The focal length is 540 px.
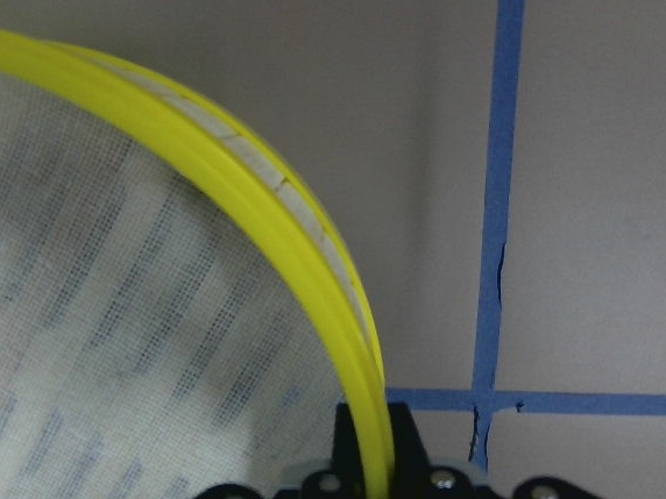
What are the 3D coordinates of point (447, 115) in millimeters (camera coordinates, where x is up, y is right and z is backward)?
(52, 44, -207)

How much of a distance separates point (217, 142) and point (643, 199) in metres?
0.181

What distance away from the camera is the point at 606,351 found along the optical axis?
22.8cm

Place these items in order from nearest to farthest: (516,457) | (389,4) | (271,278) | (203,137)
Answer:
(203,137) → (271,278) → (389,4) → (516,457)

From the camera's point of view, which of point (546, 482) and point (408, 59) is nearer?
point (546, 482)

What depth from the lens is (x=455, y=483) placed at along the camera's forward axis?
0.367ft

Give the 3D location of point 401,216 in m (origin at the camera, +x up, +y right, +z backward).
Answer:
(0.013, 0.027, -0.215)

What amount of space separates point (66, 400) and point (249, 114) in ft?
0.383

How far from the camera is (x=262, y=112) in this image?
8.10 inches

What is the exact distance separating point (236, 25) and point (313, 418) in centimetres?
14.2

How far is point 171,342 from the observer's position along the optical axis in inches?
6.24

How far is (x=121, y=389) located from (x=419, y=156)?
0.133 meters

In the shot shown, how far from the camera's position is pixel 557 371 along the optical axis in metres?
0.230

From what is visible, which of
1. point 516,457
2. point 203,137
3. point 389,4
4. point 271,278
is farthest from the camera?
point 516,457

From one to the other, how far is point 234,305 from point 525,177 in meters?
0.127

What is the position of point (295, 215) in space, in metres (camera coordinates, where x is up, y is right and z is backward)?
(0.007, -0.008, -0.116)

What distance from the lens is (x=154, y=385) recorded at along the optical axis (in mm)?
161

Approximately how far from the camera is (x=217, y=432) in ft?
0.536

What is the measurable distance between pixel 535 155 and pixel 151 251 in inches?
5.81

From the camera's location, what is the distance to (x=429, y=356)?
0.227m

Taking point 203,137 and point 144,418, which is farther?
point 144,418

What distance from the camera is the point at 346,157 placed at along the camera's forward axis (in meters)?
0.210

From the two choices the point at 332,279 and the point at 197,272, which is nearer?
the point at 332,279
